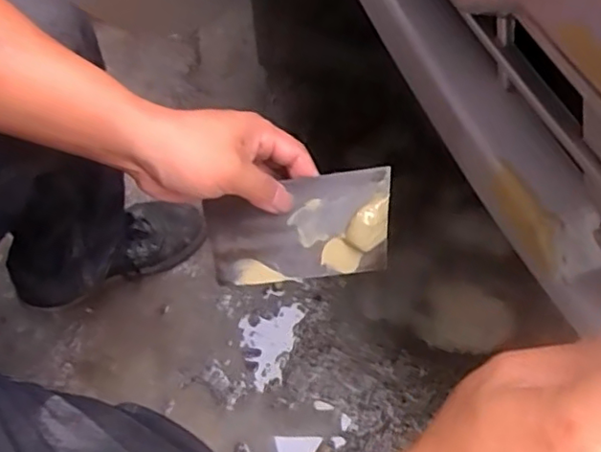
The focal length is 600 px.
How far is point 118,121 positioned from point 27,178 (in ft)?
0.526

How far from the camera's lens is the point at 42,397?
0.440 m

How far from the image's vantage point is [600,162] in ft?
1.045

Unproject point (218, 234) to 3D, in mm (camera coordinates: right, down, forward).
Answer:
(-61, 6, 450)

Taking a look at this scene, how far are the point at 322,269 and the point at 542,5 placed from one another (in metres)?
0.233

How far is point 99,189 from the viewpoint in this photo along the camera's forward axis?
613 mm

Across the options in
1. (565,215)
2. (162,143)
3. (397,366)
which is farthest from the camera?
(397,366)

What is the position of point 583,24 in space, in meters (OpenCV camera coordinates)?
(0.119, -0.084, 0.253)

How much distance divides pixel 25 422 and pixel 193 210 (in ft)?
1.487

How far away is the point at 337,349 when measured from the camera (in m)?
0.776

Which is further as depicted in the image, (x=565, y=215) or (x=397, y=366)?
(x=397, y=366)

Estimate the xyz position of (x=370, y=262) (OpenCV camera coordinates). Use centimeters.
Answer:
(5.1, 2.7, 43.8)

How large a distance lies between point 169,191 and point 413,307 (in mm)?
479

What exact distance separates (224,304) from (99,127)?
0.454m

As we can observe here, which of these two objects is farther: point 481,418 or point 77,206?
point 77,206

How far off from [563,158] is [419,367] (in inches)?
17.86

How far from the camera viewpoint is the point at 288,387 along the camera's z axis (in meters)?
0.748

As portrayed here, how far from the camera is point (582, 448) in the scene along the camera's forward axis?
20.9 centimetres

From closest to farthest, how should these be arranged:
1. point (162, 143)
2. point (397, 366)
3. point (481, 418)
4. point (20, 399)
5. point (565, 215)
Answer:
point (481, 418) → point (565, 215) → point (162, 143) → point (20, 399) → point (397, 366)

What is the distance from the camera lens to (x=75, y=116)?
387mm

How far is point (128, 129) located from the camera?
0.385 metres

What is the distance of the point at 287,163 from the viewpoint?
0.428 meters

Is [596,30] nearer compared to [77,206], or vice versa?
[596,30]
